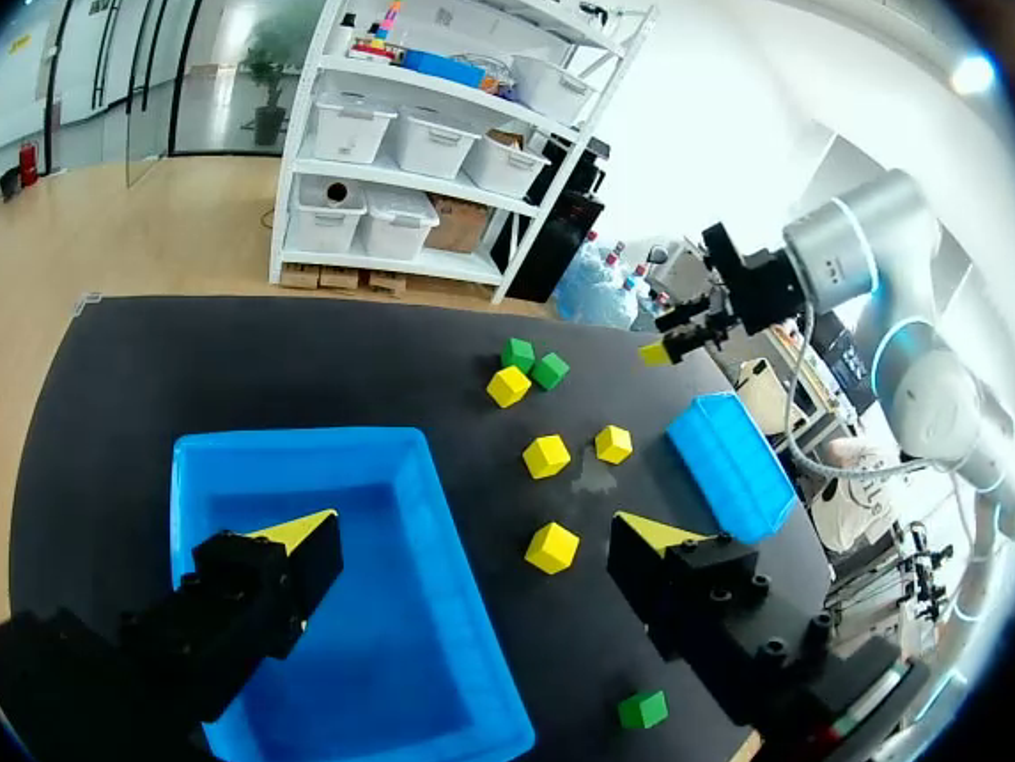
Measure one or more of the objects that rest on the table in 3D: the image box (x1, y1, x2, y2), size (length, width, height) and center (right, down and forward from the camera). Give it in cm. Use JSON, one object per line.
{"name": "yellow cube", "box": [524, 521, 579, 574], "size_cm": [3.7, 3.1, 2.9], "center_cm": [3.7, 14.5, 29.5]}
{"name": "yellow cube", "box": [523, 434, 570, 478], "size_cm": [3.4, 3.1, 2.9], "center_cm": [3.8, 7.7, 36.2]}
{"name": "yellow cube", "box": [487, 365, 531, 408], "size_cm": [3.6, 3.1, 2.8], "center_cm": [0.0, 1.0, 40.3]}

